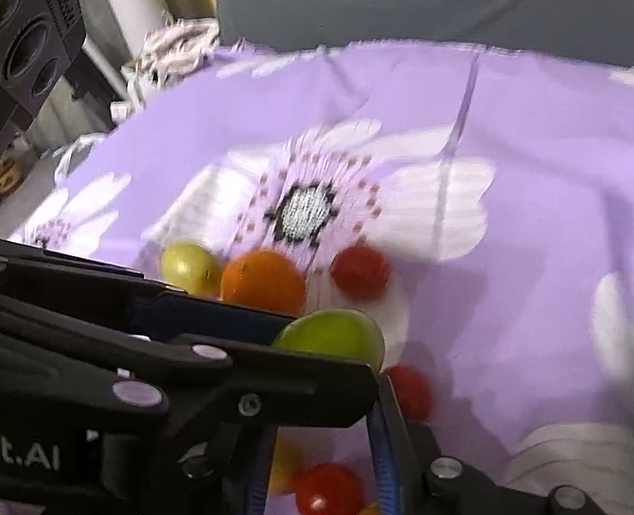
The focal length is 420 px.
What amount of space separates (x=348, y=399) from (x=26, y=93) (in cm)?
13.0

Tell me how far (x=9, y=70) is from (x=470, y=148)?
268mm

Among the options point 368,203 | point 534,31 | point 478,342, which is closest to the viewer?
point 478,342

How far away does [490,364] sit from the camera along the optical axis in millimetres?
170

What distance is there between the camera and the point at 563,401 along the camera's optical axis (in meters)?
0.134

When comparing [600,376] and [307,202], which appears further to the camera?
[307,202]

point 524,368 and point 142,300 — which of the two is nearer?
point 142,300

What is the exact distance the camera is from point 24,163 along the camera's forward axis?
1.929 m

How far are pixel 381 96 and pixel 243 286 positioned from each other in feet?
0.920

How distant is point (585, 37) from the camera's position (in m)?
0.410

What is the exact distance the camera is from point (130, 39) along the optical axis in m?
1.058

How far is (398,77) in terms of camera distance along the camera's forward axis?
1.400ft

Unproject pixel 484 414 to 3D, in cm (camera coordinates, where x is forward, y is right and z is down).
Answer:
(15.5, 7.1, 6.5)

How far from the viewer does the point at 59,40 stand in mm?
100

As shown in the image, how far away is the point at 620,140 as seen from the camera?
0.829 ft

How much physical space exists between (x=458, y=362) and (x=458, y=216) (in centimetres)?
8.9

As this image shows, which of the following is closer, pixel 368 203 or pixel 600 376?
pixel 600 376

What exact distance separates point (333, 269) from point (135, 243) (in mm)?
149

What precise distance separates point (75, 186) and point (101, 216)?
0.140 m

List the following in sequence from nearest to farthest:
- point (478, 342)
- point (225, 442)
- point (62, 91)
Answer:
point (225, 442) < point (478, 342) < point (62, 91)

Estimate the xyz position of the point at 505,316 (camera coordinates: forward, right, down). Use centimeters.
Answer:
(18.2, 9.0, 2.7)

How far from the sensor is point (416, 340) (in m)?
0.202

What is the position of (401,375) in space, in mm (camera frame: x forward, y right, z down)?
(167, 36, 50)
